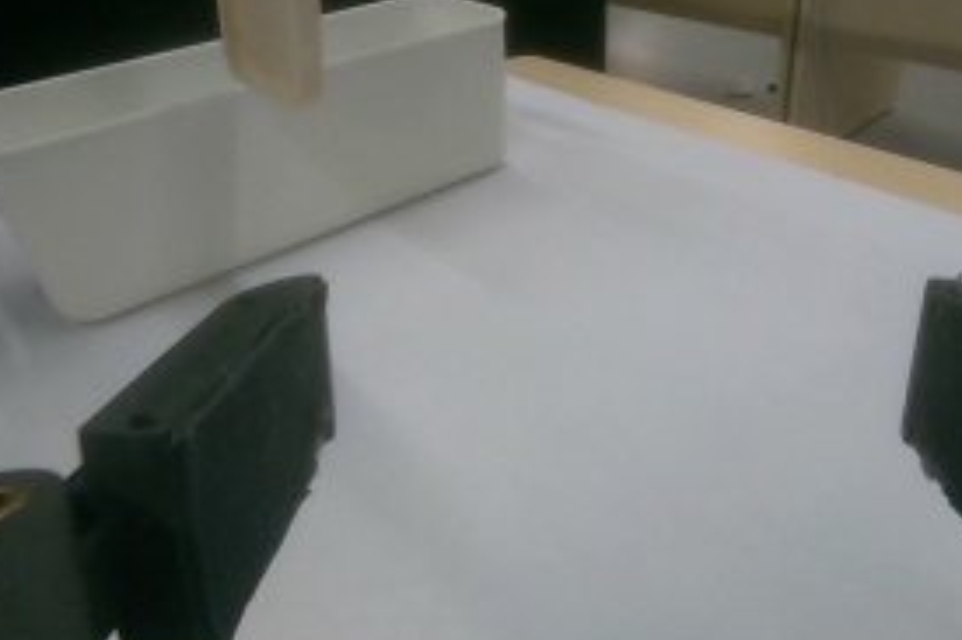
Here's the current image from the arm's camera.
how long is the white bin actually, not in the image
Use cm. Reply in plain English.
About 25.7 centimetres, I think.
